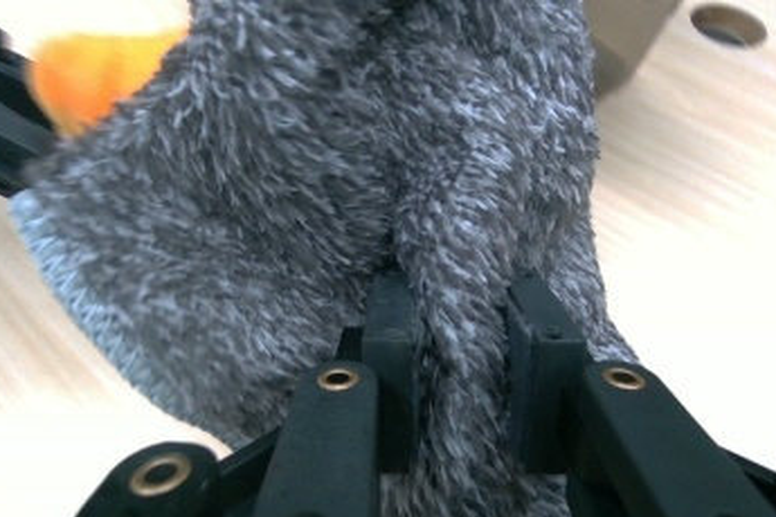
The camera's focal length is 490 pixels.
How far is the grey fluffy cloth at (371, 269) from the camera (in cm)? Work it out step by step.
True span ≈ 11.4 cm
Opposite edges: (41, 269), (597, 269)
Apparent span = 597 - 41 = 556 px
Depth = focal length · true span / apparent span = 490 · 11.4 / 556 = 10.0 cm
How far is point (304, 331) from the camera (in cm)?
9.4
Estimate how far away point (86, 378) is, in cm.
18.7
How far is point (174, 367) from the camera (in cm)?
8.9
